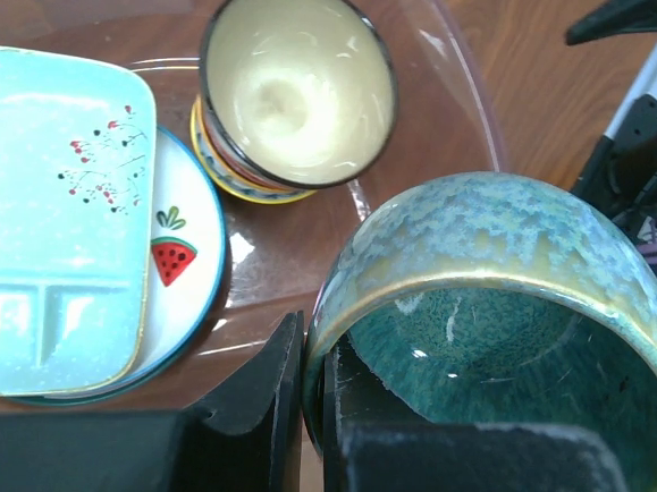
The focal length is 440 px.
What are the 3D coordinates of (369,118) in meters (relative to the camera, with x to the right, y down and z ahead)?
(0.028, -0.088, 0.307)

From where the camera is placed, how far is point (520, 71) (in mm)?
460

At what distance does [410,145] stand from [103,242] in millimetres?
277

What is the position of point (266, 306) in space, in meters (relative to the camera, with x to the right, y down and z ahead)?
(-0.053, 0.052, 0.377)

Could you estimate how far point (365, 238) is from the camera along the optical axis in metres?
0.121

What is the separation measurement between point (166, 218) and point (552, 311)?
272mm

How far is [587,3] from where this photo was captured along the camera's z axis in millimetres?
490

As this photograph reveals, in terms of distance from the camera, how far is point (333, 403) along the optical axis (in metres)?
0.077

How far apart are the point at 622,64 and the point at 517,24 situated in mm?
132

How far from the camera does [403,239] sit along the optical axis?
0.107 metres

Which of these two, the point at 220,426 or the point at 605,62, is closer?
the point at 220,426

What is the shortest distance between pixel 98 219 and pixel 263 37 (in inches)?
6.57

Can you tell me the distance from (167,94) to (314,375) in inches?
13.84

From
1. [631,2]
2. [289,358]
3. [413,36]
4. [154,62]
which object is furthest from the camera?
[413,36]

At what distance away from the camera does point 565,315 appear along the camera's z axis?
0.148 m

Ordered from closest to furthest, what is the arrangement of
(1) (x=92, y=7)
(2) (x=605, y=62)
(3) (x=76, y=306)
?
(3) (x=76, y=306)
(1) (x=92, y=7)
(2) (x=605, y=62)

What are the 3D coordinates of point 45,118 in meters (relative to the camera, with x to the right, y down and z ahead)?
(-0.190, -0.086, 0.302)

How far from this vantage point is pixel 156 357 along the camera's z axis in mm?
309

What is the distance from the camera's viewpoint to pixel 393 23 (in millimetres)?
442

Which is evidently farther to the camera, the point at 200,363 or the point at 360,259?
the point at 200,363

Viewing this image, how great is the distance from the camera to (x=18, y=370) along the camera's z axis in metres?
0.289

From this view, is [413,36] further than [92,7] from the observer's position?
Yes

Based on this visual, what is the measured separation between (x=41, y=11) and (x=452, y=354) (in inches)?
14.24
